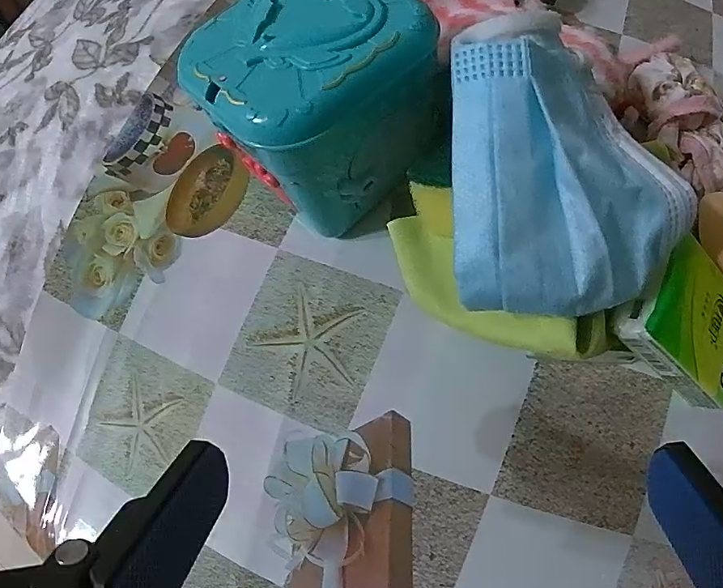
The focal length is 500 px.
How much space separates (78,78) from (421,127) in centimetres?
27.6

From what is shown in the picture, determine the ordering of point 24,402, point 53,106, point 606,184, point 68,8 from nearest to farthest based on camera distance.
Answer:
1. point 606,184
2. point 24,402
3. point 53,106
4. point 68,8

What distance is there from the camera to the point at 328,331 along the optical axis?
8.16 inches

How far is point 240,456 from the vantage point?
0.20m

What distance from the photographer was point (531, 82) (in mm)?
118

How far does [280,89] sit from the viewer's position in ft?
0.47

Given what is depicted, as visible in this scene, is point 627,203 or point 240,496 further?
point 240,496

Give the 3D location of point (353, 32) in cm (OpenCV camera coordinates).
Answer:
(-0.5, -8.5, 14.6)

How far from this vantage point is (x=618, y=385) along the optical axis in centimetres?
17.9

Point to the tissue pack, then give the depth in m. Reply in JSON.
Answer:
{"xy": [696, 327], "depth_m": 0.142}

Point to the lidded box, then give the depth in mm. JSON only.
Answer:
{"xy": [308, 88], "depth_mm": 143}

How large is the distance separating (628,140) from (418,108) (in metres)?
0.08

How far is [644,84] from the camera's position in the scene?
200 mm

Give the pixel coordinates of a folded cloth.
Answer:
(502, 315)

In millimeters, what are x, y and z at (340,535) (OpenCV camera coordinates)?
(-11, 93, 177)

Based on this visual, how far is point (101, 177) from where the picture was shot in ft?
0.78

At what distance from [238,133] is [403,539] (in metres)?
0.16

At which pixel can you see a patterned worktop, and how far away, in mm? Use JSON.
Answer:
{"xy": [453, 526], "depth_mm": 171}

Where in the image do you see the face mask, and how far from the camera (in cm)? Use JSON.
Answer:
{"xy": [542, 185], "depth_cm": 12.3}

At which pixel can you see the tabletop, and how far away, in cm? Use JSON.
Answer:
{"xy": [356, 315], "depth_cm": 20.7}

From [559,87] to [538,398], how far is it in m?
0.12

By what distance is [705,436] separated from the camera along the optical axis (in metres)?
0.16

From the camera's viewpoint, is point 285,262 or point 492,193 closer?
point 492,193
